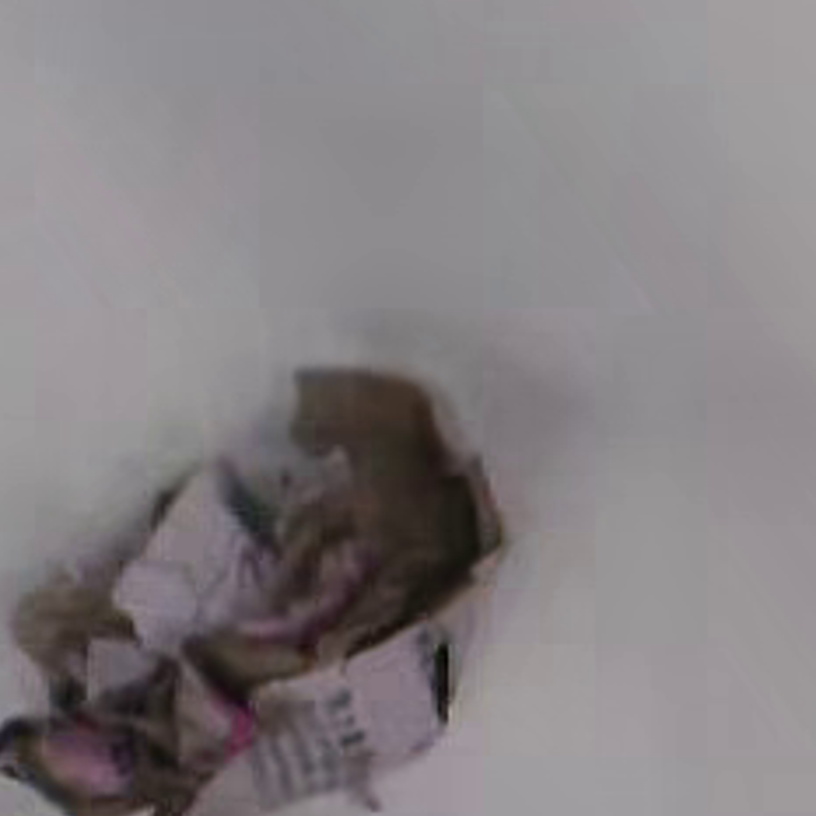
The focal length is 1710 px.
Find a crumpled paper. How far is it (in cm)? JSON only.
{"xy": [253, 642], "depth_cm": 15.6}
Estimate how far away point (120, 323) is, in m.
0.169
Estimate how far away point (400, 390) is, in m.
0.164
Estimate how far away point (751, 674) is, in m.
0.181
